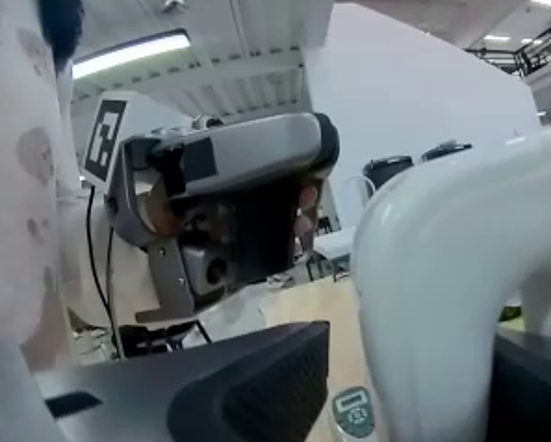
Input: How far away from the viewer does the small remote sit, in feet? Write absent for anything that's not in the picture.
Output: Around 0.9ft.
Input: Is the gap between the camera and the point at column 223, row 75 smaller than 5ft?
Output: No.
